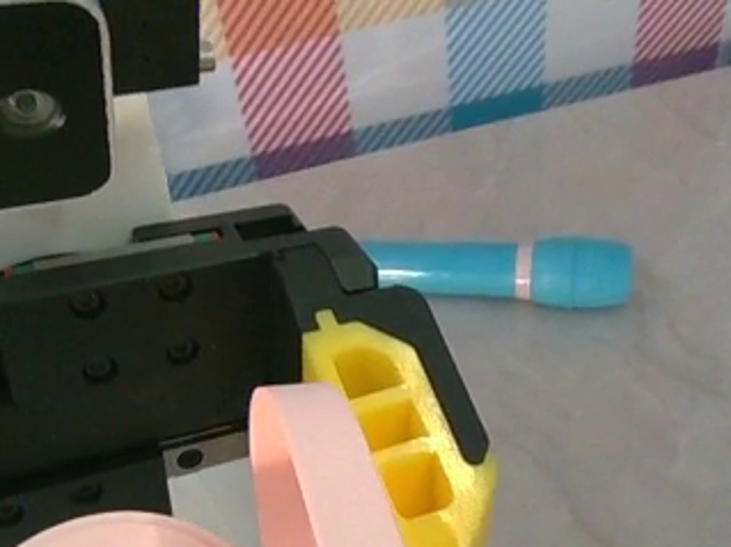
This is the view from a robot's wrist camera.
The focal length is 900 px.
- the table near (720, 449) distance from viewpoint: 19 inches
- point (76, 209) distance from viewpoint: 7 inches
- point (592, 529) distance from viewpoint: 18 inches
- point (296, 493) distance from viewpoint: 4 inches
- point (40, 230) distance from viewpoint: 7 inches
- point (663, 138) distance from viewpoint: 28 inches
